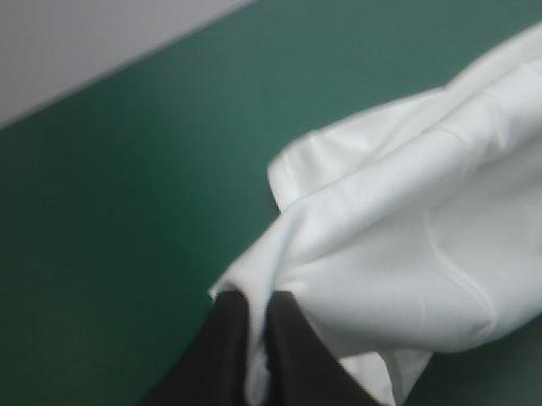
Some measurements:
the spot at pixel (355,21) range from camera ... 53 centimetres
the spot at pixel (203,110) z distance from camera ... 52 centimetres
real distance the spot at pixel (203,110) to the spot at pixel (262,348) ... 43 centimetres
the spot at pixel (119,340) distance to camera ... 42 centimetres
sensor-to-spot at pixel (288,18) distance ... 56 centimetres
